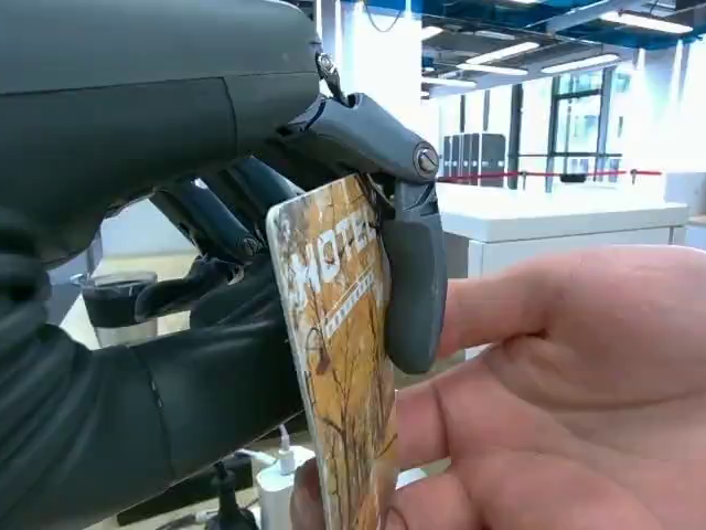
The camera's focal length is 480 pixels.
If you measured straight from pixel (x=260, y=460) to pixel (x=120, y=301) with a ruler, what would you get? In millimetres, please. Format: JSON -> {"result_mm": 303}
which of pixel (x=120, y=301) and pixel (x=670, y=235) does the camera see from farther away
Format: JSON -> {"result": "pixel (x=120, y=301)"}
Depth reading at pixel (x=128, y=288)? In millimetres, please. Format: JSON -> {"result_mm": 610}
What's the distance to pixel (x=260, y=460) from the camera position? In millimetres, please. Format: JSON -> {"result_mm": 422}
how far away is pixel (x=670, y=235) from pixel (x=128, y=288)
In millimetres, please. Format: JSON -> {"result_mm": 585}
